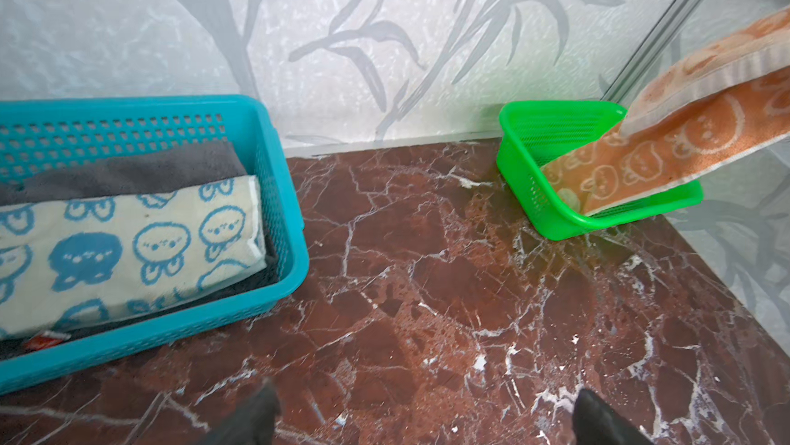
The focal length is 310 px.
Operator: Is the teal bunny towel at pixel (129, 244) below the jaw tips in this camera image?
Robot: No.
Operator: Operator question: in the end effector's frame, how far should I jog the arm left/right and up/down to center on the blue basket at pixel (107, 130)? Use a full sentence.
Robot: The gripper should go 34.1 centimeters to the left and 3.1 centimeters up.
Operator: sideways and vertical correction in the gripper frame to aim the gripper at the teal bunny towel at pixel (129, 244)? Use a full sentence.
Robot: It's 29.6 centimeters to the left and 6.2 centimeters down in the gripper's frame.
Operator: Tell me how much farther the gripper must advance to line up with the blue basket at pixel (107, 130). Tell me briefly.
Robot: About 28.8 centimeters, forward only.
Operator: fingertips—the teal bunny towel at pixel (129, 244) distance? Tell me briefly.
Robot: About 37.1 centimeters from the teal bunny towel at pixel (129, 244).
